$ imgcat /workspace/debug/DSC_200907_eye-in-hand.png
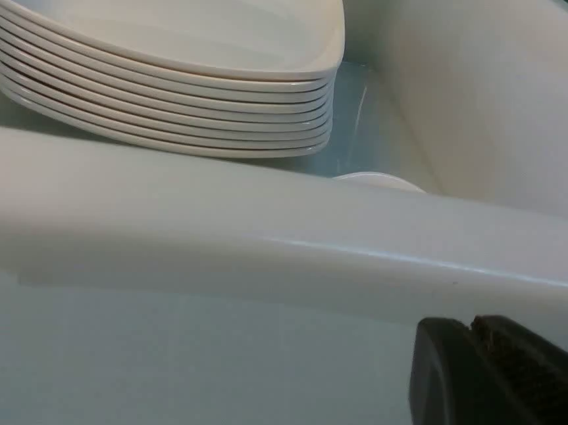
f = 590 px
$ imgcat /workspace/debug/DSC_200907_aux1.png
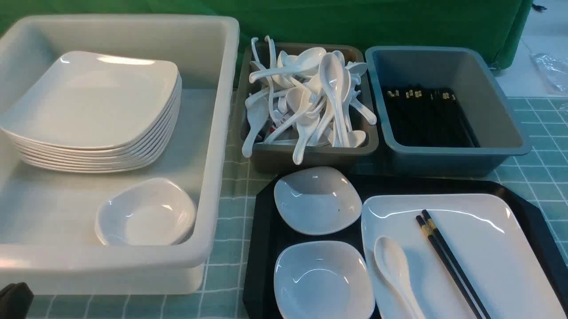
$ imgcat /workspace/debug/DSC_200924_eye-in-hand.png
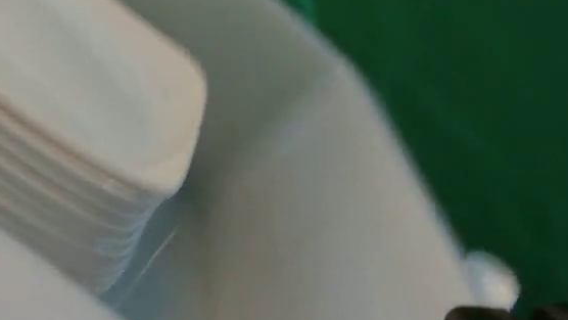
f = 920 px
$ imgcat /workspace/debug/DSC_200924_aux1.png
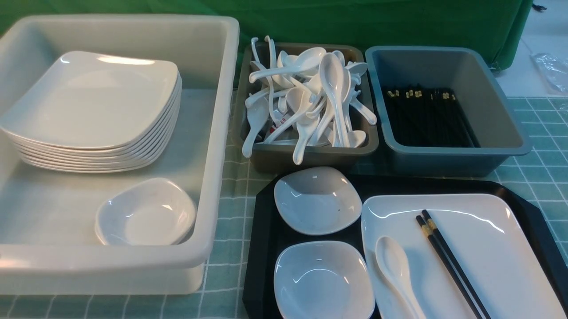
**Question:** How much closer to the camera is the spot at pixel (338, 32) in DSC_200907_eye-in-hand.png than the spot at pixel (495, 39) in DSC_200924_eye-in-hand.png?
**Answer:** 27.1 cm

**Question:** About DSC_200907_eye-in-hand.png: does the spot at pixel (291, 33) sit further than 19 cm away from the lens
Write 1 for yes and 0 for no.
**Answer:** 1

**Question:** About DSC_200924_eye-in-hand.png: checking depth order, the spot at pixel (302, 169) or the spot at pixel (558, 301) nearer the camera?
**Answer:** the spot at pixel (302, 169)

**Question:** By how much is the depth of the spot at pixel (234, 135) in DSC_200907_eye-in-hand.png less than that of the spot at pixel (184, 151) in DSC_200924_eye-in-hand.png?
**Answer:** 8.9 cm

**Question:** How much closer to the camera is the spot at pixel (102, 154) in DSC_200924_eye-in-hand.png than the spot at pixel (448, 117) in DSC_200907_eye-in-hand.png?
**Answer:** 10.0 cm

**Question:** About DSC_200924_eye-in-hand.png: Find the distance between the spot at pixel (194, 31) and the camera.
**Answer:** 63.4 cm

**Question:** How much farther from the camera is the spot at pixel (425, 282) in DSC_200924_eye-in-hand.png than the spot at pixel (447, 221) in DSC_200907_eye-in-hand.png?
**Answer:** 29.5 cm

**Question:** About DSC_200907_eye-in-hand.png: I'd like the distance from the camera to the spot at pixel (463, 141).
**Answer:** 44.5 cm

